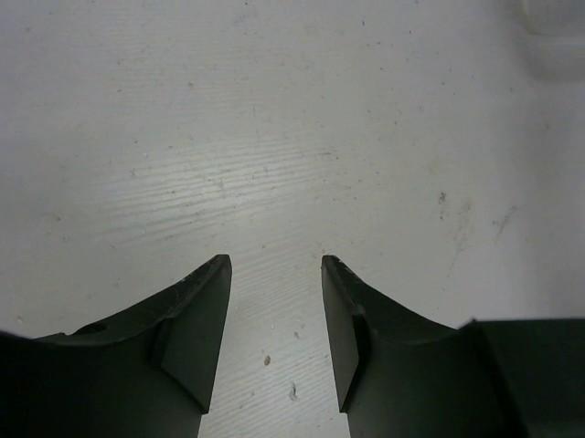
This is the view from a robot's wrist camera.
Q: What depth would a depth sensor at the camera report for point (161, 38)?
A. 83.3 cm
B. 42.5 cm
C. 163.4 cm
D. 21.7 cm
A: D.
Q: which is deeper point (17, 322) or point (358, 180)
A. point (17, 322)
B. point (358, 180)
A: B.
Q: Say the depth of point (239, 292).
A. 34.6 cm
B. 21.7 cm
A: B.
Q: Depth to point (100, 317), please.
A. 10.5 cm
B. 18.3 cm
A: B.
